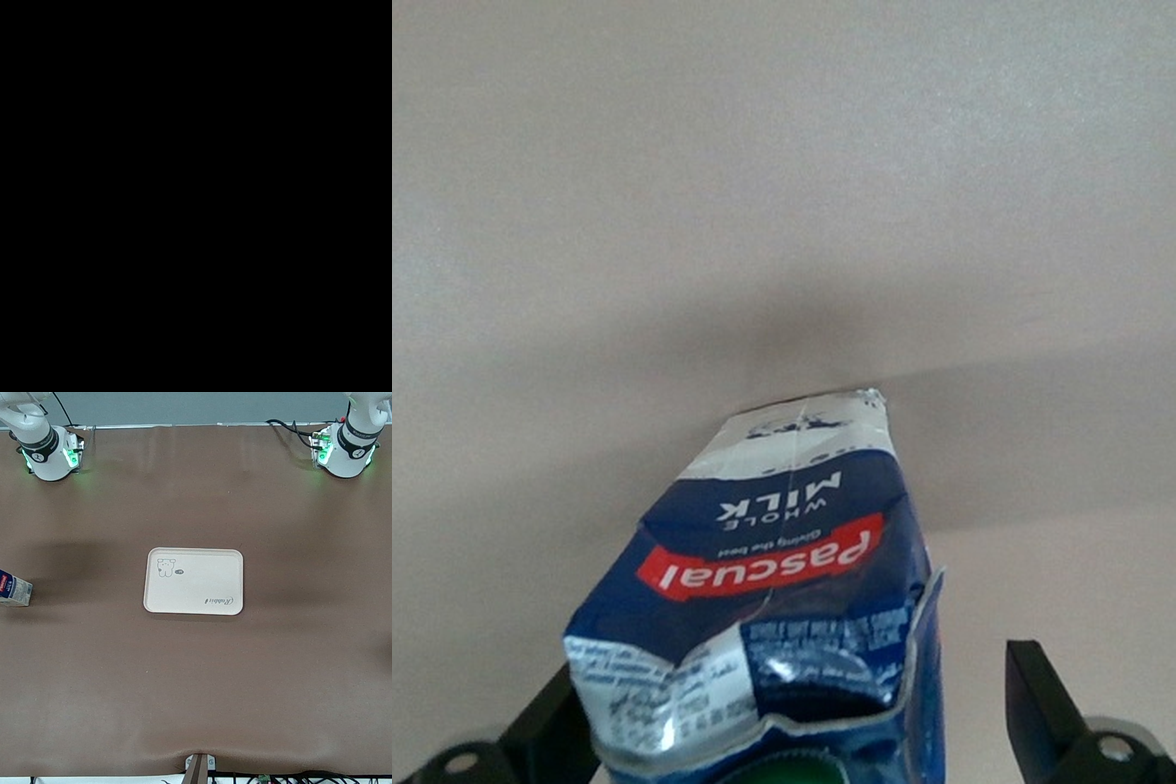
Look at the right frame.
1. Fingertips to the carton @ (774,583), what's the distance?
About 4.1 cm from the carton @ (774,583).
